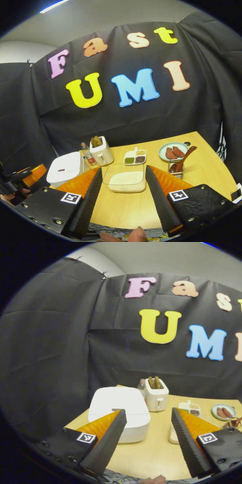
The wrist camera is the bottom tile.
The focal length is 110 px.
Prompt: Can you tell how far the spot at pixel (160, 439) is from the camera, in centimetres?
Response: 36.9

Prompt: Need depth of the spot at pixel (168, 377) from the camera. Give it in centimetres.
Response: 86.1

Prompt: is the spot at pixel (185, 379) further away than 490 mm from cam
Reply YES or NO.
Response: YES

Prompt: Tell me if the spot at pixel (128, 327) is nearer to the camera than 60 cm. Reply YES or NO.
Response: NO

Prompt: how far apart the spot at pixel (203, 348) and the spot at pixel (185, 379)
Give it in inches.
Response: 13.6

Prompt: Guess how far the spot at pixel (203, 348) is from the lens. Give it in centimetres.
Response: 68.0

